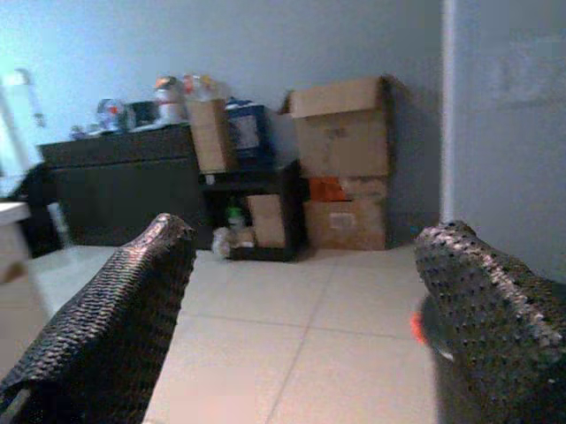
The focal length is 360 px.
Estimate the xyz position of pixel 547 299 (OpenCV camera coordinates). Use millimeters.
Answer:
(46, 16, 62)

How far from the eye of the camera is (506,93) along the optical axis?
32.87 inches

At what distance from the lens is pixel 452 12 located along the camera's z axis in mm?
847

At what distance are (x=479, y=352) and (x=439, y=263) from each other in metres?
0.023

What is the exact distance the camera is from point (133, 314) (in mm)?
64

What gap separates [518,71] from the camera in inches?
32.06

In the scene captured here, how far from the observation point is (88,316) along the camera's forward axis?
6.1 cm

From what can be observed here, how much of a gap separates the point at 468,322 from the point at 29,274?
1044 mm

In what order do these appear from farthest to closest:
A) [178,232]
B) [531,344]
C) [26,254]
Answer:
[26,254] → [178,232] → [531,344]

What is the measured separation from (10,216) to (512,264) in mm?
1030

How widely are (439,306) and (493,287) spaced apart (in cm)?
2.1

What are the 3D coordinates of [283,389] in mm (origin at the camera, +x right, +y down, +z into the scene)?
(-1, 580, 1124)

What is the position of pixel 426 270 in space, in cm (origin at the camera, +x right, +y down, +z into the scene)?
(3.8, 1.7, 9.5)

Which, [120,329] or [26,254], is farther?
[26,254]

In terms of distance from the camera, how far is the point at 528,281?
2.67 inches

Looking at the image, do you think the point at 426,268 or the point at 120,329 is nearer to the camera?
the point at 120,329

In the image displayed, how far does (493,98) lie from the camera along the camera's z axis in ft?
2.778

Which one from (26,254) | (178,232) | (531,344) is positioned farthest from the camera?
(26,254)

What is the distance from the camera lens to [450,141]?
3.015 ft

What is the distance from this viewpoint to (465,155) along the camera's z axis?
0.904m

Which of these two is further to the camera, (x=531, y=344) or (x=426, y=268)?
(x=426, y=268)
